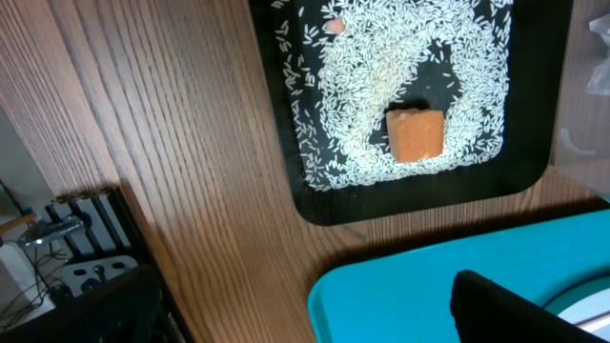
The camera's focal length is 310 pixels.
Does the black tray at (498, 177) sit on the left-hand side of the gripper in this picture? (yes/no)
no
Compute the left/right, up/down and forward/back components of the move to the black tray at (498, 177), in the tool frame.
right 6.5 in; down 1.9 in; forward 6.4 in
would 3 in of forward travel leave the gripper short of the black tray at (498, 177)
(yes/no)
yes
